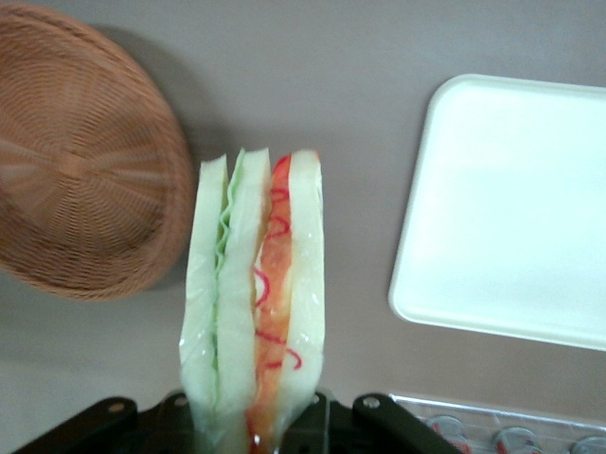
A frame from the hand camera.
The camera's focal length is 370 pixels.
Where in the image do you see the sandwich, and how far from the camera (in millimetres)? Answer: <254, 303>, 108 mm
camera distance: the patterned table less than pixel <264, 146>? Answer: not visible
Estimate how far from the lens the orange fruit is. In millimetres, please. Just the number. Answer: not in the image
